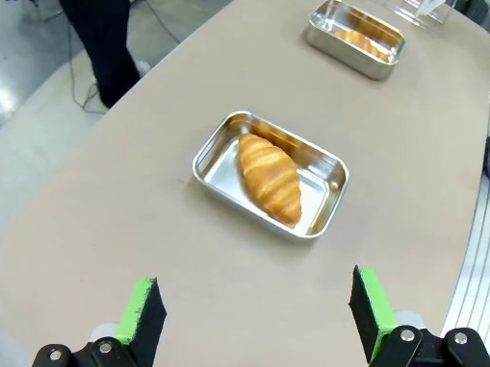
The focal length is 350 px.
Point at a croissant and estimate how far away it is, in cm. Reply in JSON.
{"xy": [271, 180], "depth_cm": 44.8}
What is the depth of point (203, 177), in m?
0.473
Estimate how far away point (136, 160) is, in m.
0.483
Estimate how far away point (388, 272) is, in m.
0.450
